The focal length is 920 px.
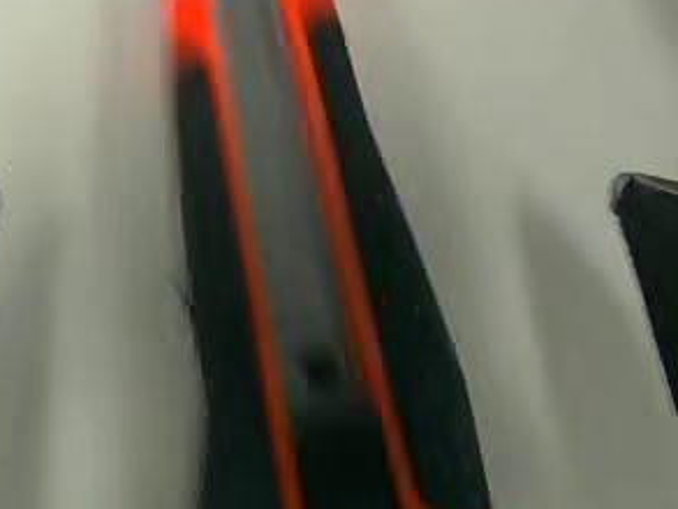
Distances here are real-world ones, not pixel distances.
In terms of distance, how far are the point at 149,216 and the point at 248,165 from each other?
0.022 meters

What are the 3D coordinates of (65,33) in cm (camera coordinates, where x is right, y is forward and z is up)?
(-4.7, 15.0, 3.8)

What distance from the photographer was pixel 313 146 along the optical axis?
12.5cm

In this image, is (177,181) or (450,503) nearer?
(450,503)

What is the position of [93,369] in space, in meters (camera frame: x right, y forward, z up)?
(-0.034, 0.125, -0.016)

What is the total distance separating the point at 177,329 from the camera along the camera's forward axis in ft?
0.425

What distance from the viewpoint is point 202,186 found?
123 mm

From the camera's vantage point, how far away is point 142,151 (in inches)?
5.58

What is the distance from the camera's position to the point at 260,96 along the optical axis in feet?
0.424

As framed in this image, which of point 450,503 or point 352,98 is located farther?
point 352,98

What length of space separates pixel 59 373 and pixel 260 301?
1.25 inches

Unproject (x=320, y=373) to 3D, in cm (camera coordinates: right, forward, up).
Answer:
(-0.2, 11.0, -1.4)

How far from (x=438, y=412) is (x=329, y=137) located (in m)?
0.040

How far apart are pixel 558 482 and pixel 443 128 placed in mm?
56

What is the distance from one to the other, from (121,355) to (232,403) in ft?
0.081

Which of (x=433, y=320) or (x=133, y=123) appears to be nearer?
(x=433, y=320)

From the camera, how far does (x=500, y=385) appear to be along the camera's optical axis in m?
0.131

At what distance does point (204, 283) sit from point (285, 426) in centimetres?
2.2

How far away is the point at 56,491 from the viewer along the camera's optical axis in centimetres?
11.7

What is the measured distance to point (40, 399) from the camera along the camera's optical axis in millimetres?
122

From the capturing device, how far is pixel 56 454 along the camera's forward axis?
119 mm
